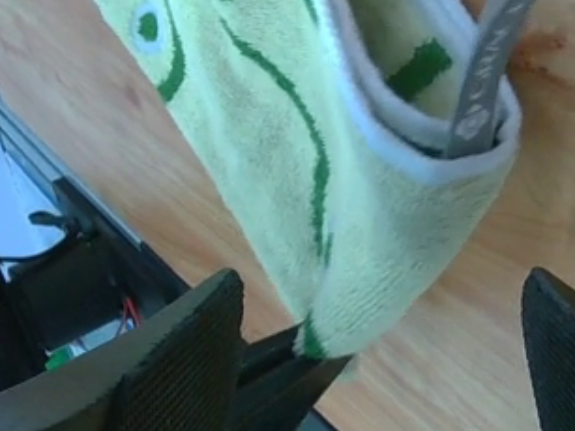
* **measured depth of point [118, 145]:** 43 centimetres.
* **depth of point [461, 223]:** 15 centimetres.
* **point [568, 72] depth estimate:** 14 centimetres.
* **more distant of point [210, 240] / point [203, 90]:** Point [210, 240].
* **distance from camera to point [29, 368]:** 47 centimetres.
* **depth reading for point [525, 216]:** 16 centimetres.
